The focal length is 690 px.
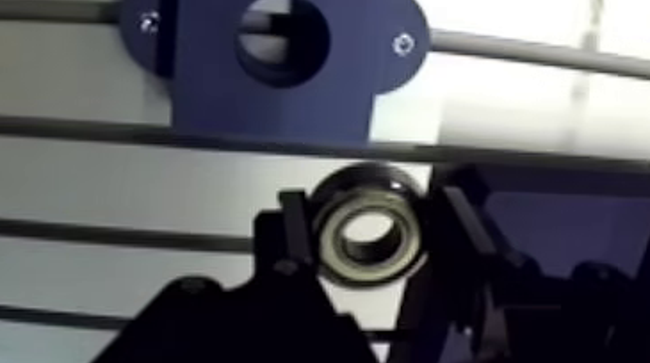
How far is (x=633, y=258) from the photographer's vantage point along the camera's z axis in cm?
33.3

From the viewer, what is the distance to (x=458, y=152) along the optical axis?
29.7 cm

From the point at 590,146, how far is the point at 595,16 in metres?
0.06

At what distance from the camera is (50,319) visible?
0.31m

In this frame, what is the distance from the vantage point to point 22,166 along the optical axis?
0.27 meters

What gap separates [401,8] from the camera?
0.26 meters

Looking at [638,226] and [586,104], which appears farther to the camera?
[638,226]

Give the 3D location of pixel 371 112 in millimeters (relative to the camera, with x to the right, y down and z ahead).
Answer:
(17, -26, 255)

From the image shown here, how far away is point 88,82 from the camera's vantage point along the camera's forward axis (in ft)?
0.85

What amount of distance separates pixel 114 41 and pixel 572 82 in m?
0.20

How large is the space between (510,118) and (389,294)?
102mm

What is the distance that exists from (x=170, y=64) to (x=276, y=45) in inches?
1.68

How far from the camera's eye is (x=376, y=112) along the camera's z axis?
11.13 inches

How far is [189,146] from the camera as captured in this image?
0.28 metres

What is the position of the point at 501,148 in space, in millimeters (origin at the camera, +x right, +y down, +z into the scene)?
(79, -14, 299)

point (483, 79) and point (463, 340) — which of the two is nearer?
point (483, 79)

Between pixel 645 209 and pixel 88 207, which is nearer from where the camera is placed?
pixel 88 207

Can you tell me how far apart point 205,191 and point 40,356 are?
13.0 centimetres

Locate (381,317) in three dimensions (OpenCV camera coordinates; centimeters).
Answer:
(2.9, 6.7, 33.2)

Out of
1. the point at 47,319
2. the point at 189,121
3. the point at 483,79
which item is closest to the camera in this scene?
the point at 189,121

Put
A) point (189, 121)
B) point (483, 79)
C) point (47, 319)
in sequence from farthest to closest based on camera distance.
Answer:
point (47, 319) > point (483, 79) > point (189, 121)

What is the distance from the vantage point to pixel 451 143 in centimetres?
29.4

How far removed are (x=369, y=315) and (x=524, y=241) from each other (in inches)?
3.29
